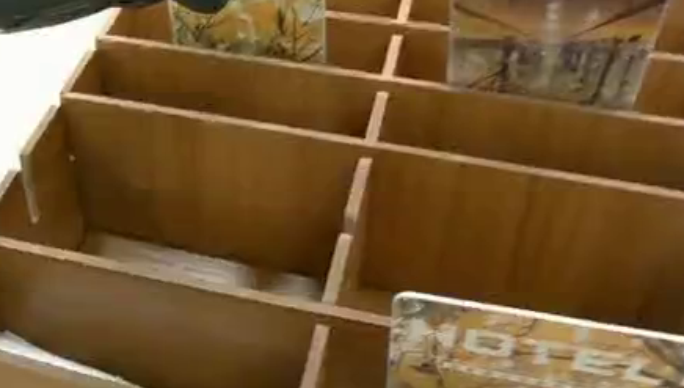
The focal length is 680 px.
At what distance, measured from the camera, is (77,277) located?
0.578ft

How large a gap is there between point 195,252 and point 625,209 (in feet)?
0.429

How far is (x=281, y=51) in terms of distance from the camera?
20.8cm

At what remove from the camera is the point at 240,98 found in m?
0.212

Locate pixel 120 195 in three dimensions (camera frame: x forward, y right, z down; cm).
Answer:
(21.8, -7.3, 0.0)

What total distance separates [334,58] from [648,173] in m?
0.102

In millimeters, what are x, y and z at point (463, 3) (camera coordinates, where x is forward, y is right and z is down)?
(174, 31, -50)

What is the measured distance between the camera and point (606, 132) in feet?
0.637

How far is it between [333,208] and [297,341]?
1.83 inches

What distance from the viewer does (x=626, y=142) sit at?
19.5cm

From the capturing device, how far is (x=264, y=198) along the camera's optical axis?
0.206 metres

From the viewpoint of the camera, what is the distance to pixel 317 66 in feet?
0.675

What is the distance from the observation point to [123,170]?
8.38 inches

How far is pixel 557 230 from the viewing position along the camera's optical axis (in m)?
0.190

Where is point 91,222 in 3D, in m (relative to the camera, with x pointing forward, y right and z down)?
(0.226, -0.085, 0.009)

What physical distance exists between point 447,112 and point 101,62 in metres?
0.114
